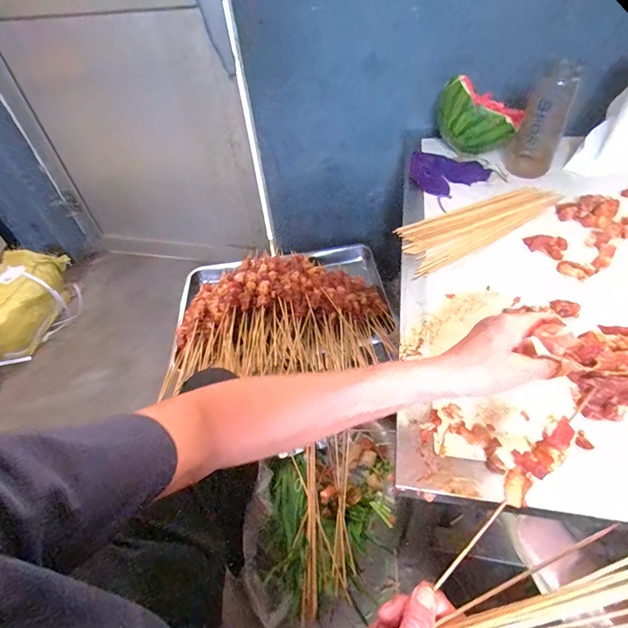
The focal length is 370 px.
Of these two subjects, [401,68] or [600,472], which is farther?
[401,68]

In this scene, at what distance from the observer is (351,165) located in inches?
43.52

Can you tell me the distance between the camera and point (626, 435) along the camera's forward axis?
375mm

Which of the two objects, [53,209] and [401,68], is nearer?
[401,68]

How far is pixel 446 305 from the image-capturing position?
520 mm

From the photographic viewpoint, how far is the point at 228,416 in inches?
13.03

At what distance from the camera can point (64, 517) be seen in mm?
202

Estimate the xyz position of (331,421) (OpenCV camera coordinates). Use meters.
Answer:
(0.017, 0.101, 0.349)

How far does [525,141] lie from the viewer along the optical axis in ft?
2.25

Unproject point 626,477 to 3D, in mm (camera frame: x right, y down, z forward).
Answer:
(296, 155, 352)

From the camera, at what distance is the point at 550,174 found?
72.7 centimetres

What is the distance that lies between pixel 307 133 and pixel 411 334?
840 mm

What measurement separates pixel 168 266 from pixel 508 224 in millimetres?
1212

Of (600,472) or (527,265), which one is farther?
(527,265)

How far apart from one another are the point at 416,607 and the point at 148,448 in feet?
0.79

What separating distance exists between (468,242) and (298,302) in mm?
328

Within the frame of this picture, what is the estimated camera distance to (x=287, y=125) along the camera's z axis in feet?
3.60

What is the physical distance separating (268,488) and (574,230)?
2.139ft

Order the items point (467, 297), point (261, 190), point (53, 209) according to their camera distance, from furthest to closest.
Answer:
1. point (53, 209)
2. point (261, 190)
3. point (467, 297)

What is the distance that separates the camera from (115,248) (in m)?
1.43

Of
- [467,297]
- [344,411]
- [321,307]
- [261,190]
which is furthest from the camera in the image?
[261,190]

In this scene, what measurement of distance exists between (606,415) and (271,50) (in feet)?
3.38

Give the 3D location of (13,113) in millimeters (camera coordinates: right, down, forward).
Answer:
(-969, -647, 1196)
